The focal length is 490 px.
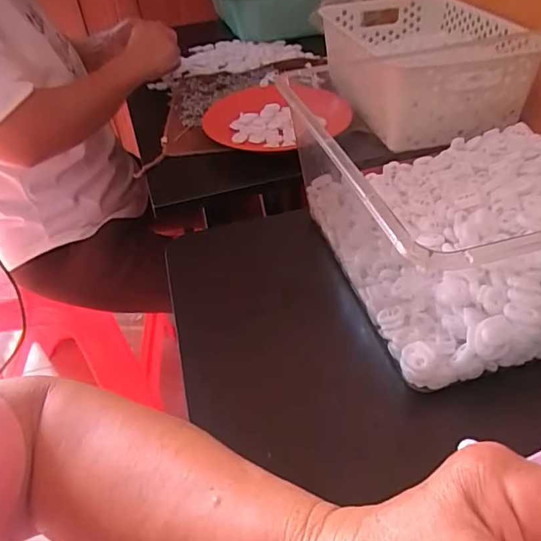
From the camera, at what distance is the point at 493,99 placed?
1.937ft

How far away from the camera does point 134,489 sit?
0.838 feet

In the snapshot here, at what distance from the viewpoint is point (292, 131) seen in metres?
0.66

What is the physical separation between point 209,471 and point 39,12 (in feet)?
2.47

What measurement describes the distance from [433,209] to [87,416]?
31.8 cm

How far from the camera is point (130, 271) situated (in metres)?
0.83

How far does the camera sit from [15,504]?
0.949 feet

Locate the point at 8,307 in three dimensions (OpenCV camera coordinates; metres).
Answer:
(-0.472, 0.066, 0.903)

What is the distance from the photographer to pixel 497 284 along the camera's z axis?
1.102ft

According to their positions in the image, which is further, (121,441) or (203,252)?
(203,252)

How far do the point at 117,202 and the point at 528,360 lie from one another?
70.0cm

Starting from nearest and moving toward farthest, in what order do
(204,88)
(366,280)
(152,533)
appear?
(152,533)
(366,280)
(204,88)

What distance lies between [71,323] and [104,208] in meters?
0.23

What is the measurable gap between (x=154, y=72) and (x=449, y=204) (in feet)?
1.90

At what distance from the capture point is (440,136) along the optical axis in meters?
0.60

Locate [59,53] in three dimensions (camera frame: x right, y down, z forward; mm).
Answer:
(-314, -324, 741)

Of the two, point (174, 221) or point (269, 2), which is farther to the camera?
point (269, 2)

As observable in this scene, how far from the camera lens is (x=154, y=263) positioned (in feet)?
2.73

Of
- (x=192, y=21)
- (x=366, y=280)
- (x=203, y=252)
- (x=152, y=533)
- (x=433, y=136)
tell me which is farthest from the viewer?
(x=192, y=21)

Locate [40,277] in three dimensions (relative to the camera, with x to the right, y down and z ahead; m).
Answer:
(-0.395, 0.012, 0.856)

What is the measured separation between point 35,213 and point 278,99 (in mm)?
413

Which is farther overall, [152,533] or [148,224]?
[148,224]

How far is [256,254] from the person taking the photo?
1.649 feet
